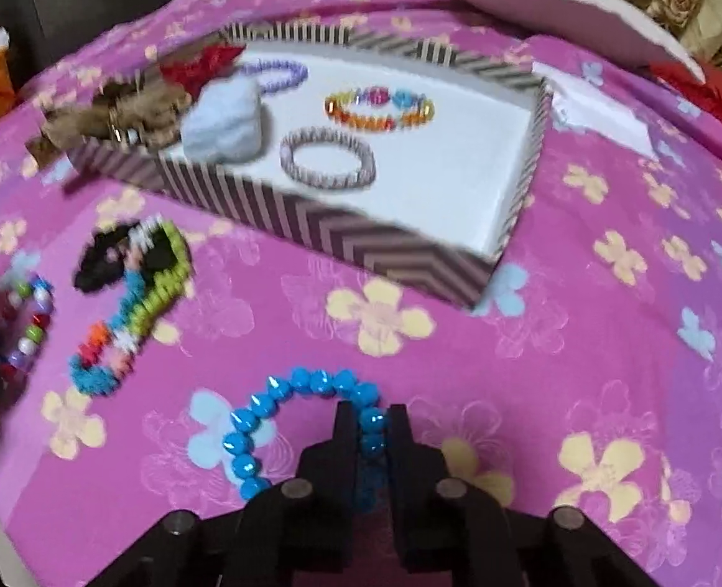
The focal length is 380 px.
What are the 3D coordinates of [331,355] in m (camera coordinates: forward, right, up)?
(0.155, -0.012, -0.025)

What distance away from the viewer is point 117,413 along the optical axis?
0.136 m

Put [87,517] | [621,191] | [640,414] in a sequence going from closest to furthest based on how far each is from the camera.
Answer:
[87,517] → [640,414] → [621,191]

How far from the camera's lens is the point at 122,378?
0.475 feet

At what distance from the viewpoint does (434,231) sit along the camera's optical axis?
0.192 metres

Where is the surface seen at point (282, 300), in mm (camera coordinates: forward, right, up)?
(170, -36, -3)

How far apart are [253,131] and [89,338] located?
148 millimetres

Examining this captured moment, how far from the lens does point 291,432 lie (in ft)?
0.445

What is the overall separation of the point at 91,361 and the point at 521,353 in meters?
0.199

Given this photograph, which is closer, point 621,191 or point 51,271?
point 51,271

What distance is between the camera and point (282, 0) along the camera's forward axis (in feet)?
1.746

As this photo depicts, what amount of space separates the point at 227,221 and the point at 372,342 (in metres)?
0.107

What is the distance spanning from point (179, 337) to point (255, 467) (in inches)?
2.79

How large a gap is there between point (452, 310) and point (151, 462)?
0.477 feet

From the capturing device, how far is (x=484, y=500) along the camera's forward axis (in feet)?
0.230

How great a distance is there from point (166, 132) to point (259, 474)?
0.791ft

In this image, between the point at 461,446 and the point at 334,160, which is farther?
the point at 334,160

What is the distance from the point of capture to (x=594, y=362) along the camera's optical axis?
15.3cm

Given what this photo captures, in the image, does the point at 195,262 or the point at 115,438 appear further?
the point at 195,262

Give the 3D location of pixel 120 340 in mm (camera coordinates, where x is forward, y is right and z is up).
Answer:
(149, -110, -20)

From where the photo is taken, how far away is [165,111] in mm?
229

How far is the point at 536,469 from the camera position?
127 millimetres

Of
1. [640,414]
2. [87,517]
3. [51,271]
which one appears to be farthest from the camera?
[51,271]
